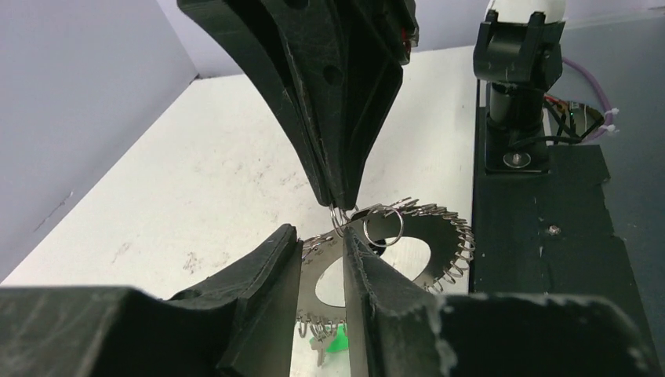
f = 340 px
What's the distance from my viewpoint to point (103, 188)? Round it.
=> ~66 cm
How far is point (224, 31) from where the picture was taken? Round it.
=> ~12 cm
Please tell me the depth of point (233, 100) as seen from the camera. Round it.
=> ~76 cm
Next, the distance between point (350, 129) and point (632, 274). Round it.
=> ~32 cm
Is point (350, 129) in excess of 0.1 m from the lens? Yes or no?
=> Yes
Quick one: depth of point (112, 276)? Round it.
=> ~49 cm
